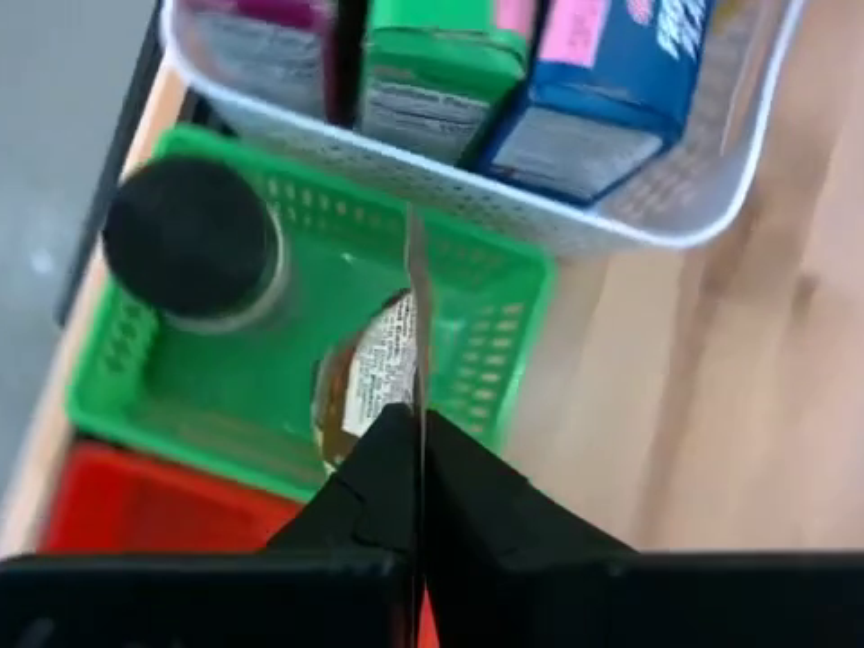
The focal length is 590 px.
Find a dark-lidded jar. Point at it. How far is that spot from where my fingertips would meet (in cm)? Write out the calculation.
Where the fingertips would meet: pixel (412, 431), depth ≈ 11.0 cm
Dark-lidded jar: pixel (197, 238), depth ≈ 15.6 cm
Forward = object depth - fingertip depth = 15.6 - 11.0 = 4.6 cm
Right of the fingertips ≈ -5.3 cm
Down from the fingertips ≈ -4.3 cm
Straight-line distance = √(forward² + right² + down²) = √(4.6² + (-5.3)² + (-4.3)²) = 8.2 cm
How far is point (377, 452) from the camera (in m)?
0.085
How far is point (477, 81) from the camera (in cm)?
15.1
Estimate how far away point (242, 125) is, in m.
0.206
